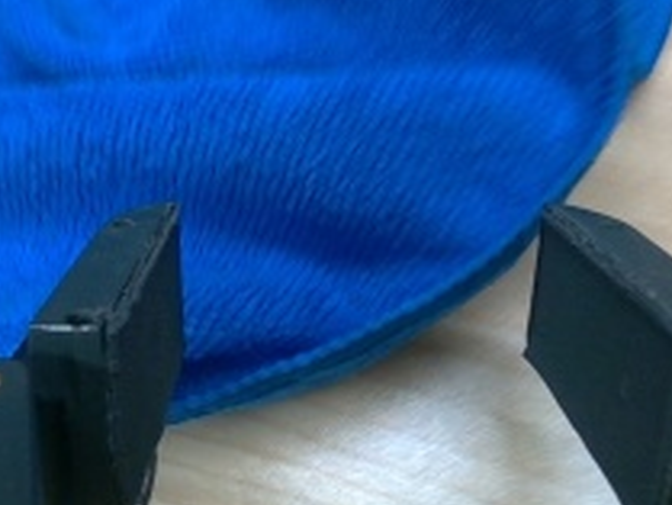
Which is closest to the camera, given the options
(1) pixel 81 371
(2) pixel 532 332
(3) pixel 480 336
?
(1) pixel 81 371

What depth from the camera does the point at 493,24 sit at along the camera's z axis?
0.145 m

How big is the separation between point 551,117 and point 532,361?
4.6 cm

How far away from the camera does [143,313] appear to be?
0.077 m

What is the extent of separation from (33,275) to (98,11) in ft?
0.248

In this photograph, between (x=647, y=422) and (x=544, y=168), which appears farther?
(x=544, y=168)

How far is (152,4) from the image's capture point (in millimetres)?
170

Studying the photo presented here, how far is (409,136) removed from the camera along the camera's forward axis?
12.5 centimetres

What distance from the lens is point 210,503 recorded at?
123 millimetres

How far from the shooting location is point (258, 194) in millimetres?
126

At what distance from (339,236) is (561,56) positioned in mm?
60

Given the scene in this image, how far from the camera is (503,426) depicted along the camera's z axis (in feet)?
0.415

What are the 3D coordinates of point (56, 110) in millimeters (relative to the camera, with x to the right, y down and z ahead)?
(-58, -29, 140)

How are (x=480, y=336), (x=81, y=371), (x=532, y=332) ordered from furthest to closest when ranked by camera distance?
1. (x=480, y=336)
2. (x=532, y=332)
3. (x=81, y=371)

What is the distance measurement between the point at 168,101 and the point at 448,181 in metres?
0.056

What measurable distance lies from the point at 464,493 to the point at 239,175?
6.7 cm

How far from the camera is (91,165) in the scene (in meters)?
0.135

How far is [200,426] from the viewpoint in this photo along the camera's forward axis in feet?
0.406

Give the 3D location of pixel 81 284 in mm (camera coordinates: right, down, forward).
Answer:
(-28, 3, 75)

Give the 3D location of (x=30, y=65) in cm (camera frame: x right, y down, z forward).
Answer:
(-7.4, -4.5, 16.2)

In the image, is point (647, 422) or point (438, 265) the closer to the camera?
point (647, 422)

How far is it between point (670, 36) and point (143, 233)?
0.440 ft

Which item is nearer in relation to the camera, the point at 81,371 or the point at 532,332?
the point at 81,371
